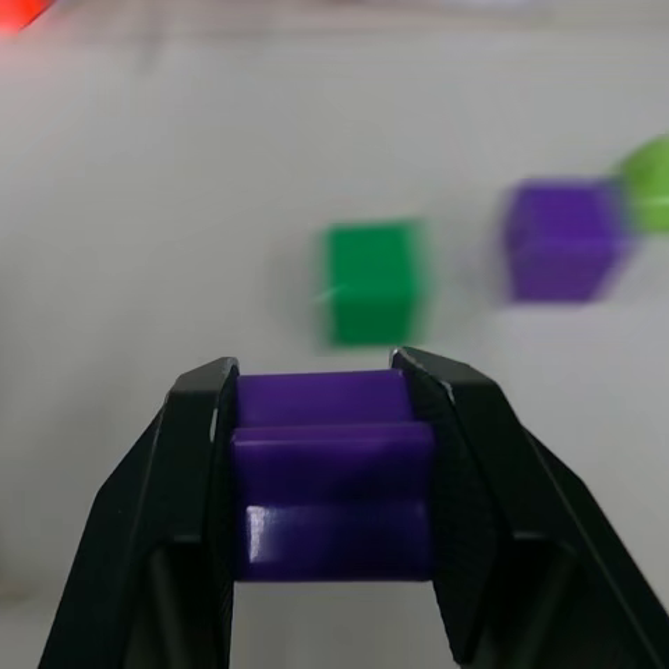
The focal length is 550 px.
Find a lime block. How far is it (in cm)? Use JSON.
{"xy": [668, 180], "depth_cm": 17.9}
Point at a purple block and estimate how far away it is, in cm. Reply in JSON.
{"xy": [333, 482], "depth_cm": 7.2}
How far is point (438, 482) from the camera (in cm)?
7.1
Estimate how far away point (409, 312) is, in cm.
16.2
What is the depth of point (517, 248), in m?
0.17
